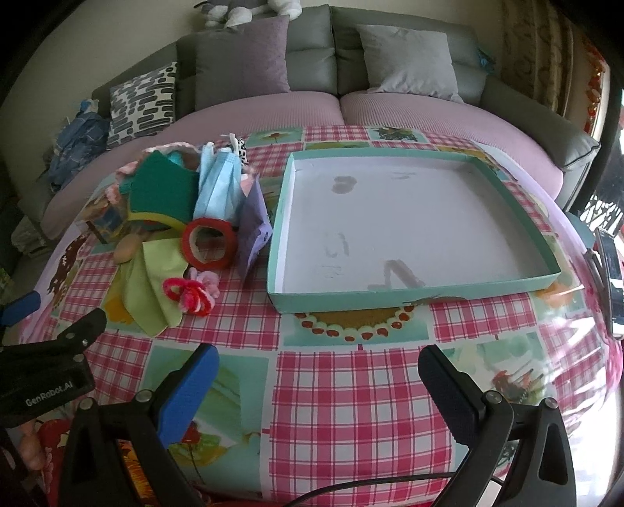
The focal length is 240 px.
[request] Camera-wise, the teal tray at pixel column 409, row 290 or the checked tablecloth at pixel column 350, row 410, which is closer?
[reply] checked tablecloth
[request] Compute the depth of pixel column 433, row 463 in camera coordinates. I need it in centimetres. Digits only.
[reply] 10.8
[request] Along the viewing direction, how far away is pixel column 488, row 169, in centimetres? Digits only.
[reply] 26.5
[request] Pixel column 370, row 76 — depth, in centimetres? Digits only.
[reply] 68.0
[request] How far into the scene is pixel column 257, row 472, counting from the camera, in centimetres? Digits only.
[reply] 11.6
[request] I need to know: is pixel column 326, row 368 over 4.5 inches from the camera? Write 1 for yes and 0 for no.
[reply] 1
